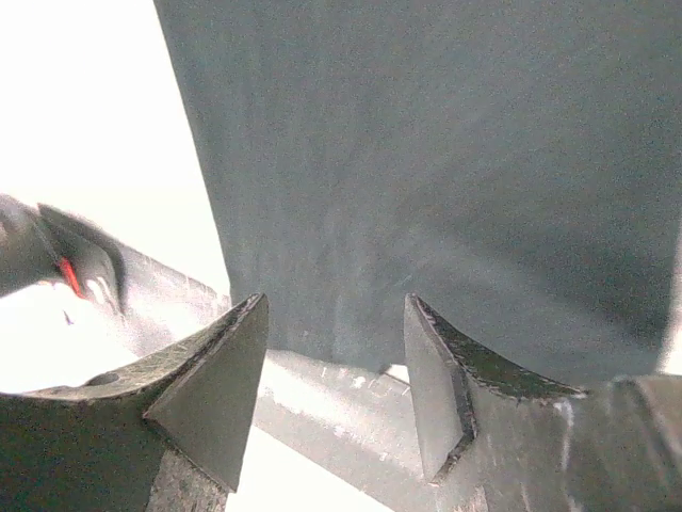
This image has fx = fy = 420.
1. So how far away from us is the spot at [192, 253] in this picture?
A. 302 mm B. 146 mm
A
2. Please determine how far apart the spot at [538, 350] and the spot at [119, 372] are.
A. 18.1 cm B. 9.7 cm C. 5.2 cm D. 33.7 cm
A
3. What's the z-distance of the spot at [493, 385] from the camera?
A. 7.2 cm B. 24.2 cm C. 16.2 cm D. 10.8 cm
A
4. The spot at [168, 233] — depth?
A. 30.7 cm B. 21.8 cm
A
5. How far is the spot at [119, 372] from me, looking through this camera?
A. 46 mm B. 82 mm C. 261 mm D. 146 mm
B
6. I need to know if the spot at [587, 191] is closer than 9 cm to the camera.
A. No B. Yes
A
